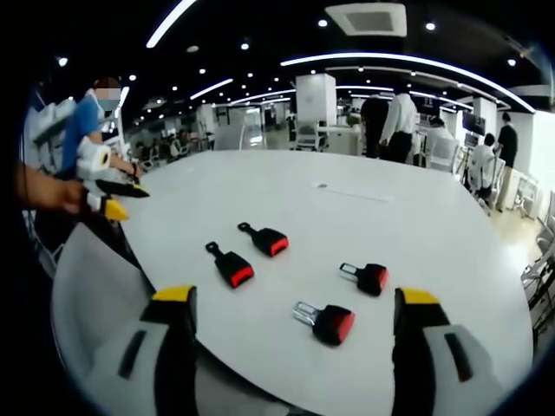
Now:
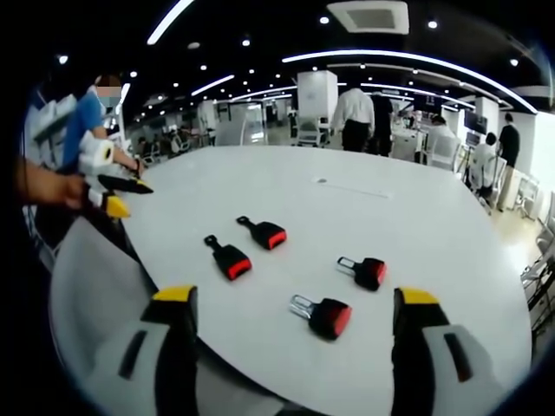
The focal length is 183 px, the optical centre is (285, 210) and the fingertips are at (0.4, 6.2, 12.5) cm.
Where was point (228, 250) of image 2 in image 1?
[230, 257]
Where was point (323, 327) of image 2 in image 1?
[326, 333]
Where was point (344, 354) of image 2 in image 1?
[347, 359]
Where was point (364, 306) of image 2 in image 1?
[367, 311]
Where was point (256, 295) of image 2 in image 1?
[259, 302]
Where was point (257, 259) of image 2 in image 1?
[259, 266]
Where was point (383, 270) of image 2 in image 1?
[385, 276]
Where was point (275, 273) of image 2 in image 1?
[277, 280]
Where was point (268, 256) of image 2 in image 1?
[270, 264]
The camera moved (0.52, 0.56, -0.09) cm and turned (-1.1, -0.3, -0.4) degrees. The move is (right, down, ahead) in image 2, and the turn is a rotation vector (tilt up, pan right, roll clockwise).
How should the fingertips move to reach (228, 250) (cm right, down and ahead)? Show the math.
Match in image 1: (230, 257)
Lens distortion: small
Corrected for the turn = (230, 257) rotated by (1.1, 0.3, 0.4) degrees = (231, 253)
Shift in x = 231 - 228 = 3 px, too small to triangulate
Depth by eye ~ 33.2 cm
Right of the camera ~ -10.8 cm
Down from the camera ~ 7.6 cm
From the fingertips = (right, down, depth) - fingertips = (-10.8, 7.6, 33.2) - (0.4, 6.2, 12.5) = (-11.2, 1.4, 20.7) cm
If I closed now, would that point be between the fingertips? no
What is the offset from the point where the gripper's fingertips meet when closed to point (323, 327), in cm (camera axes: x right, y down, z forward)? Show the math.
Match in image 1: (326, 333)
Lens distortion: too large to triangulate
Depth by eye ~ 19.7 cm
Right of the camera ~ 4.8 cm
Down from the camera ~ 15.1 cm
From the fingertips = (right, down, depth) - fingertips = (4.8, 15.1, 19.7) - (0.4, 6.2, 12.5) = (4.4, 8.9, 7.2) cm
If I closed now, would that point be between the fingertips? no
